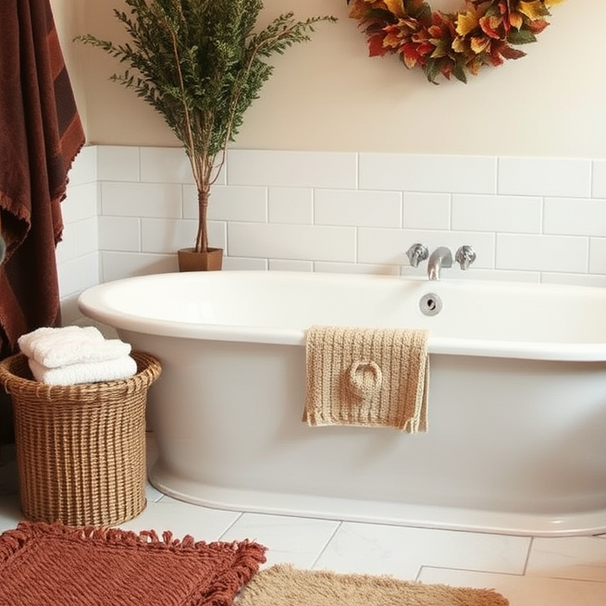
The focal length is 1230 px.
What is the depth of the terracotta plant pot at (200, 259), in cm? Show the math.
Edges: (177, 259), (223, 258)
True size ≈ 16.8 cm
Size in pixels = √((223 - 177)² + (259 - 258)²) = 46 px
Depth = focal length × true size / size in pixels = 1230 × 16.8 / 46 = 449.2 cm
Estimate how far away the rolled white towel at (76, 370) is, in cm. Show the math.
Edges: (32, 375), (137, 368)
True size ≈ 31.1 cm
Size in pixels = √((137 - 32)² + (375 - 368)²) = 105 px
Depth = focal length × true size / size in pixels = 1230 × 31.1 / 105 = 364.3 cm
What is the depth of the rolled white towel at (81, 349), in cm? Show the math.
Edges: (20, 351), (127, 344)
True size ≈ 32.3 cm
Size in pixels = √((127 - 20)² + (351 - 344)²) = 107 px
Depth = focal length × true size / size in pixels = 1230 × 32.3 / 107 = 371.3 cm
